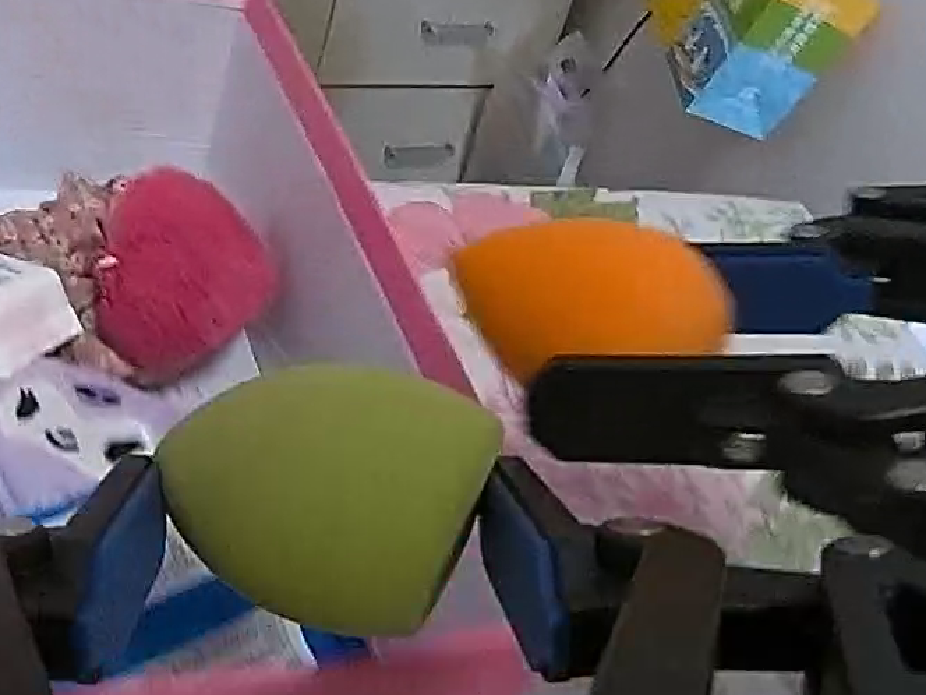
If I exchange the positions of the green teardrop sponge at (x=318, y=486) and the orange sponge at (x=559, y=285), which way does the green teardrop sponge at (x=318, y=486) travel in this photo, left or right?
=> right
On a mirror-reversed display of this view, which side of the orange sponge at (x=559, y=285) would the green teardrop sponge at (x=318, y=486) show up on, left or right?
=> right
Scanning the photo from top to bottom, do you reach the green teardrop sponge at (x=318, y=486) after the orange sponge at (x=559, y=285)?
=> yes
